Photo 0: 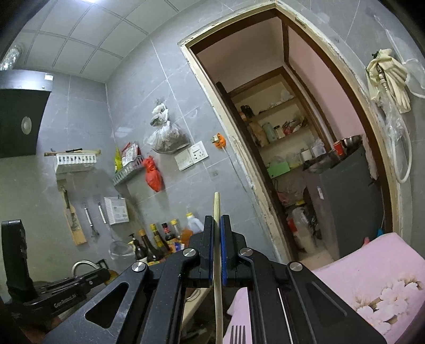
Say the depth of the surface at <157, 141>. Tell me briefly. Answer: Around 0.75 m.
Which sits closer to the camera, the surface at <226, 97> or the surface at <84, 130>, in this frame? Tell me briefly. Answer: The surface at <84, 130> is nearer the lens.
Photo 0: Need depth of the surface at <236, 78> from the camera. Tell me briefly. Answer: It's about 1.84 m away.
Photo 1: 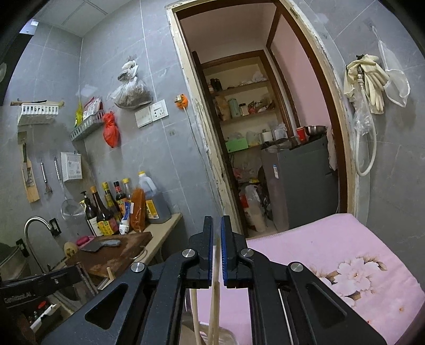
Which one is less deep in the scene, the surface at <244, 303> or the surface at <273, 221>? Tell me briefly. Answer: It looks like the surface at <244, 303> is nearer.
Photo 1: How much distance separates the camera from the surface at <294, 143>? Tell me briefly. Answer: Looks like 1.11 m.
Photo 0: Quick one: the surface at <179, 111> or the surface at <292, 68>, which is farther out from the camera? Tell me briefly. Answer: The surface at <292, 68> is the more distant one.
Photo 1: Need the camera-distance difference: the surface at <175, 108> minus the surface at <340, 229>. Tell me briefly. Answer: The surface at <175, 108> is 0.38 m farther back.
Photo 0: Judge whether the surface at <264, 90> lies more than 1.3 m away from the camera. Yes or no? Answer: yes
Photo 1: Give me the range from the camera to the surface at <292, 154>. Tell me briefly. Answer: I'd say 1.00 m.
